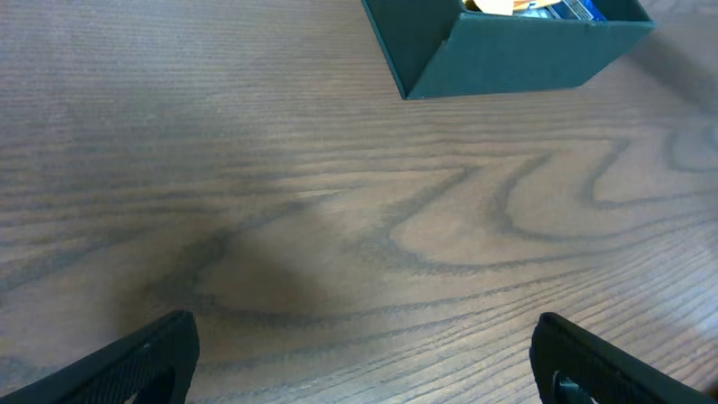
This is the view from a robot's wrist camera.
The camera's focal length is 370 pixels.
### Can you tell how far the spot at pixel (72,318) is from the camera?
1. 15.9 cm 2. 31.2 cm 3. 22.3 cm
1.

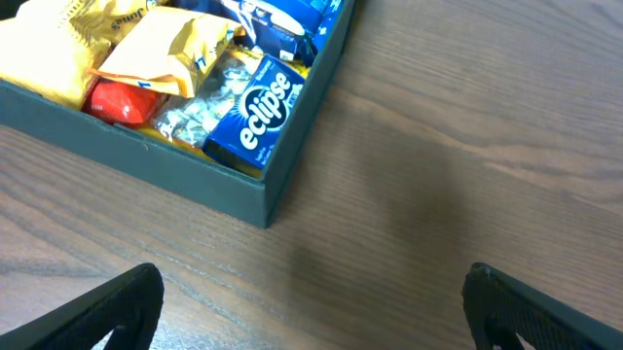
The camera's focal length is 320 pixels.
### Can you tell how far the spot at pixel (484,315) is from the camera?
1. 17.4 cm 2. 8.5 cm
2.

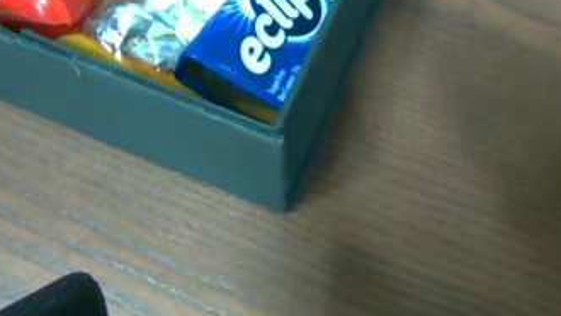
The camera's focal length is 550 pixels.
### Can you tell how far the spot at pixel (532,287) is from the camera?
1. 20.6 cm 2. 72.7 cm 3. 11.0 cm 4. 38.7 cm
1.

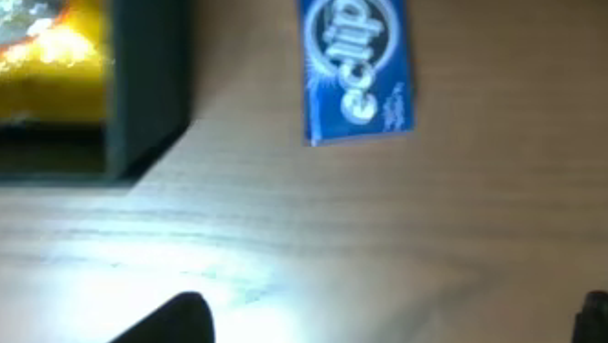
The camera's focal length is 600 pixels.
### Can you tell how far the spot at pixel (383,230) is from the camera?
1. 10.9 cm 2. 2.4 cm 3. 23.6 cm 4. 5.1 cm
3.

